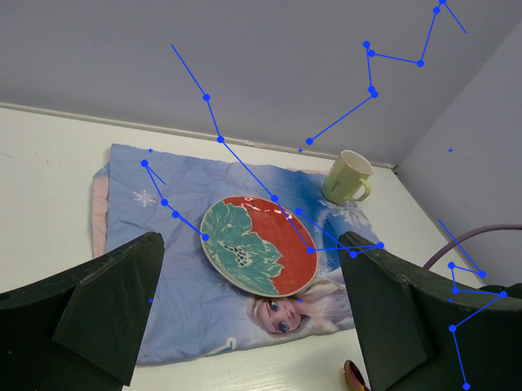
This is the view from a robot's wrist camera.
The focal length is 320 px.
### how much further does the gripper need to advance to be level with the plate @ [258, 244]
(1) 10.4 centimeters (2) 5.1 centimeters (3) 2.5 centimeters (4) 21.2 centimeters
4

